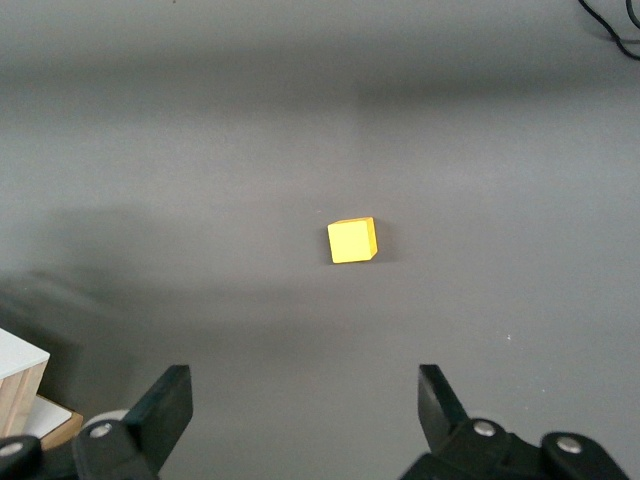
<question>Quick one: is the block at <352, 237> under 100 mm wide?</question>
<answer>yes</answer>
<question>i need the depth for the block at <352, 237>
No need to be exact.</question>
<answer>That's 48 cm.</answer>
